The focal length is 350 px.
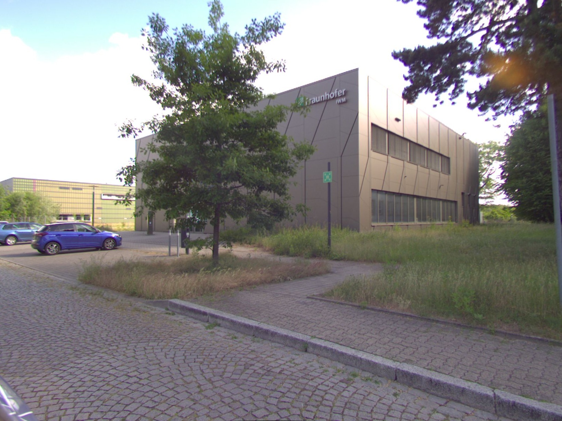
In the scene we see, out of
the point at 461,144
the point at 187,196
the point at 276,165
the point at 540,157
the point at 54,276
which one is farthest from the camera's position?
the point at 540,157

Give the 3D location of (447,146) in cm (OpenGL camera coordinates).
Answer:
(1588, 591, -3374)

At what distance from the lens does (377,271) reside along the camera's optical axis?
32.2 ft

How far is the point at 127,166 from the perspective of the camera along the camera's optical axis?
8.37 metres

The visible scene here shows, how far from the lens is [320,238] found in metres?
15.3

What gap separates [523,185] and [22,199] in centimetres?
7743

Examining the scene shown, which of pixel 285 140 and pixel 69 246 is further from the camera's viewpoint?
pixel 69 246

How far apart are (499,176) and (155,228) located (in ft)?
145

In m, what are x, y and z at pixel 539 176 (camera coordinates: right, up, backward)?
(29.81, 3.79, -40.88)

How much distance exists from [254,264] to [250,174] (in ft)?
10.8

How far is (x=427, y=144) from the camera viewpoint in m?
29.6

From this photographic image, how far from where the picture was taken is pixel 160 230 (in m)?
34.6

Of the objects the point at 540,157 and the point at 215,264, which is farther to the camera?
the point at 540,157

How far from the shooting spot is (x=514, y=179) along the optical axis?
4595cm

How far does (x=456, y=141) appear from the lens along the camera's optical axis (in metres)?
35.9

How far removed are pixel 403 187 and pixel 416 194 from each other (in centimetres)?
187

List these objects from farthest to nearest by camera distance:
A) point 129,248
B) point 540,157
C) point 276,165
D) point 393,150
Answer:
1. point 540,157
2. point 393,150
3. point 129,248
4. point 276,165

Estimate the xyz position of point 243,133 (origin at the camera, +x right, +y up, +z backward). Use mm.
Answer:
(-1003, 1988, -9292)

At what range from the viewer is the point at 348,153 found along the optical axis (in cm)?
2088

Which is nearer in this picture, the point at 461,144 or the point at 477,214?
the point at 461,144

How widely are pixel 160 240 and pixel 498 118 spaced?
2170 cm

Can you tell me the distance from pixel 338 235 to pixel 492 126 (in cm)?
898

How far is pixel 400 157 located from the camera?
25.4 metres
